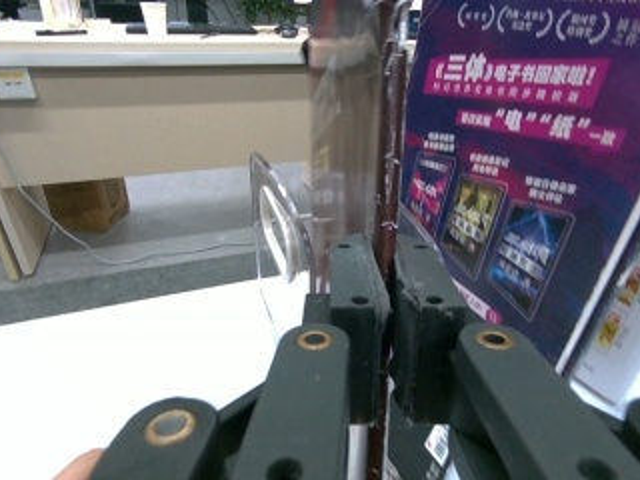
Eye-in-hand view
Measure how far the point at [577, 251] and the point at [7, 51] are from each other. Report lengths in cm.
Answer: About 143.7 centimeters.
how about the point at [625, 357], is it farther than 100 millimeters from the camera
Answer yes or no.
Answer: Yes.
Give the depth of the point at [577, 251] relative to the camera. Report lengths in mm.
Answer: About 227 millimeters.
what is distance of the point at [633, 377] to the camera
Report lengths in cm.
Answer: About 28.2 centimeters.
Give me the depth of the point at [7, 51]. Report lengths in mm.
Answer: About 1175 millimeters.
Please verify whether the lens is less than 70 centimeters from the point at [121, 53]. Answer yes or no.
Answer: No.
